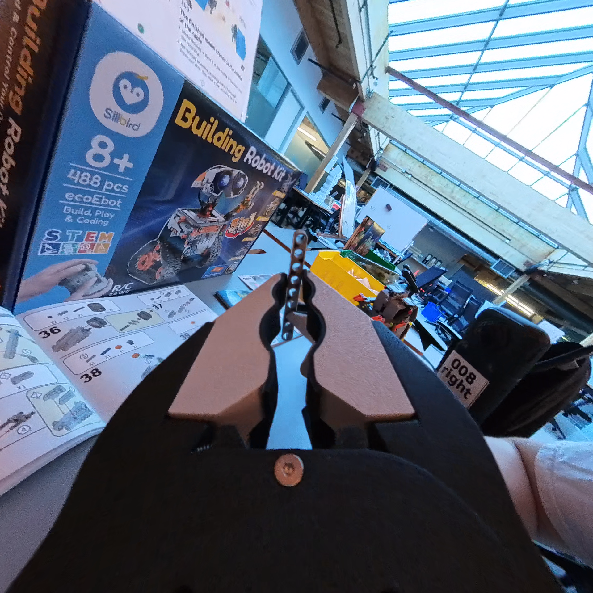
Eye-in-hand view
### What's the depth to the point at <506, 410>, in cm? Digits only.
91.4

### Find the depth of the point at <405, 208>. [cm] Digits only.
376.2

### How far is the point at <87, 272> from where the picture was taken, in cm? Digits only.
22.5

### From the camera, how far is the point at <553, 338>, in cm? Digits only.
316.1

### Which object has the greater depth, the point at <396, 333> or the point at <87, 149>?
point at <396, 333>

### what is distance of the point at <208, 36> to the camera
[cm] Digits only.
29.8

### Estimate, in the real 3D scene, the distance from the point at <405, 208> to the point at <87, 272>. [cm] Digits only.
419.4

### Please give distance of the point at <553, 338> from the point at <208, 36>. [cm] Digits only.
450.0

